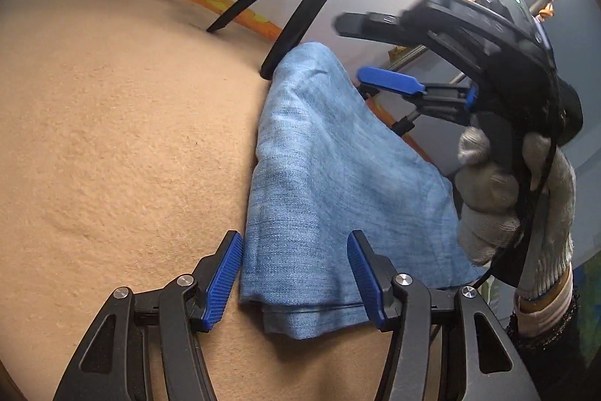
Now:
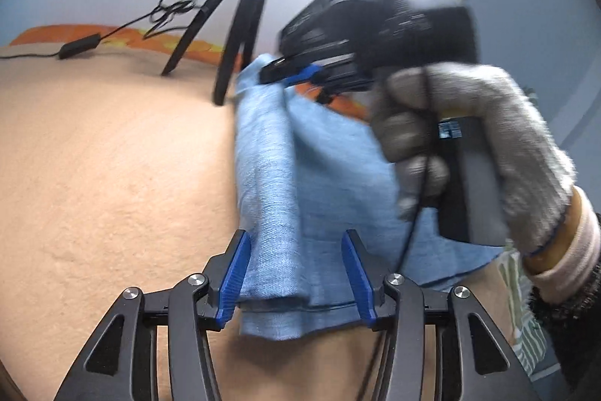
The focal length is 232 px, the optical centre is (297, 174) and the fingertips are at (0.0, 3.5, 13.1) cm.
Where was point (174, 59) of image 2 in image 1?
[225, 17]
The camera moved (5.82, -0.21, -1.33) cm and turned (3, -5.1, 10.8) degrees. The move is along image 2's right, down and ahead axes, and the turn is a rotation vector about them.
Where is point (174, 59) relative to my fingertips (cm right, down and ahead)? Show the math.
Match in image 1: (225, 17)
Lens distortion: too large to triangulate
Depth by eye ≈ 21.3 cm
Right of the camera ≈ -14.1 cm
Down from the camera ≈ -13.0 cm
From the fingertips = (right, down, depth) − fingertips = (-14.1, -13.0, 21.3) − (0.0, 3.5, 13.1) = (-14.1, -16.5, 8.2) cm
If I closed now, would that point be between the fingertips? no
